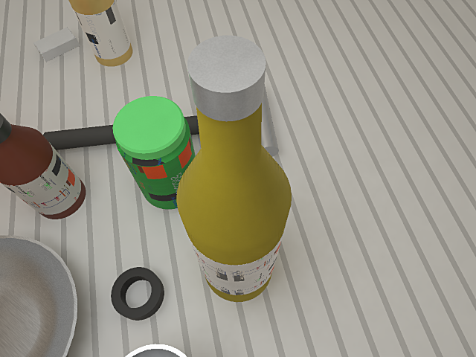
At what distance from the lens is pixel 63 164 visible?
39.6 cm

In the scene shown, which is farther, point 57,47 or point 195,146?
point 57,47

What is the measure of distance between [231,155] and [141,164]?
0.194m

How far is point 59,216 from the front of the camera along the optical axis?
1.407 ft

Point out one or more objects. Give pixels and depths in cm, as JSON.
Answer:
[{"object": "block", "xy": [56, 44], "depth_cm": 55.0}]

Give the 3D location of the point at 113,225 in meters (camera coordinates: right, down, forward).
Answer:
(-0.147, 0.056, 0.429)

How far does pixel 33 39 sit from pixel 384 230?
594mm

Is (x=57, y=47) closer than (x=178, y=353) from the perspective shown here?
No

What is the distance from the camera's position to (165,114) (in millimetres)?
344

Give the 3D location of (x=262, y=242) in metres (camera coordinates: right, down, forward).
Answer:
(0.015, 0.040, 0.223)

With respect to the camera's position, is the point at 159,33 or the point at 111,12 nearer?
the point at 111,12

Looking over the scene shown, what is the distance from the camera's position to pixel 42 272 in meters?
0.389

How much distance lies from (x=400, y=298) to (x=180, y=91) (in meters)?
0.386

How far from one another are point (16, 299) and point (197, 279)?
193 mm

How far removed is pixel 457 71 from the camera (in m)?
0.536

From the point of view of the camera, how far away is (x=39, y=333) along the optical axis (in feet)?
1.214

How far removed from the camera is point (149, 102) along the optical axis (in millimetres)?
352

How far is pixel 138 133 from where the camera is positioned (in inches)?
13.18
